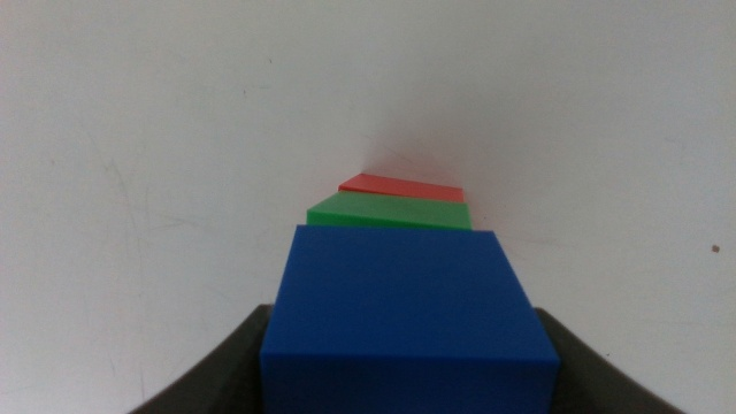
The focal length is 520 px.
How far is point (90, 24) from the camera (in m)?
0.263
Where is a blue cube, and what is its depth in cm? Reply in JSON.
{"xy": [405, 332], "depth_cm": 10.4}
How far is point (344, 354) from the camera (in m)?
0.096
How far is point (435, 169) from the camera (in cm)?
25.1
